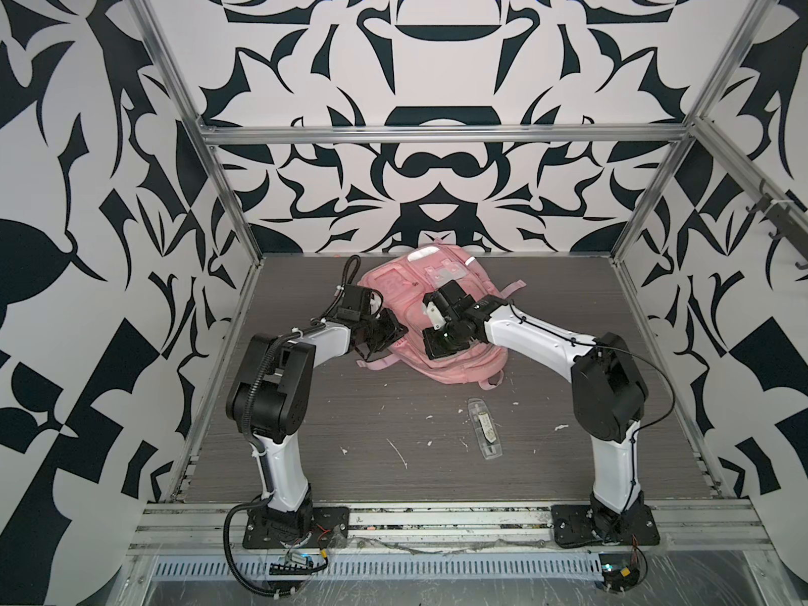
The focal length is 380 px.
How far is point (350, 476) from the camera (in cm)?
83.0
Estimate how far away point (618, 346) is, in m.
0.54
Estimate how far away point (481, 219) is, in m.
1.20
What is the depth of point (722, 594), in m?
0.69
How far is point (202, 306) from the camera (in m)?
1.00
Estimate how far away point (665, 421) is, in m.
0.53
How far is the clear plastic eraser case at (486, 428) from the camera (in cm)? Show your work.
Endpoints: (473, 396), (498, 459)
True size ≈ 14.6 cm
Apparent size = √((498 − 473)² + (459 − 396)²) = 68 px
Distance = focal length × true size ÷ apparent size = 380 × 14.6 ÷ 68 = 81.6 cm
